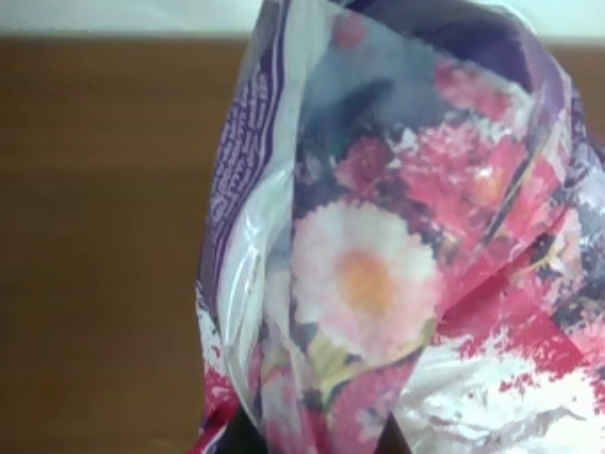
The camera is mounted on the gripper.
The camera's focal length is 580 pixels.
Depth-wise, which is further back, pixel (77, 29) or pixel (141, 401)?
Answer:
pixel (77, 29)
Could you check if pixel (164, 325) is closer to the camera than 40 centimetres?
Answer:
nope
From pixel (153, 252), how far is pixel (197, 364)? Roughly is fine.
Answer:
11 centimetres
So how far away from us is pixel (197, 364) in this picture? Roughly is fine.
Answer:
49 centimetres
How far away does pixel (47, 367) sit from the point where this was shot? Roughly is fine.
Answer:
47 centimetres
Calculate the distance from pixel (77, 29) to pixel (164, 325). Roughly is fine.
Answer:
32 centimetres
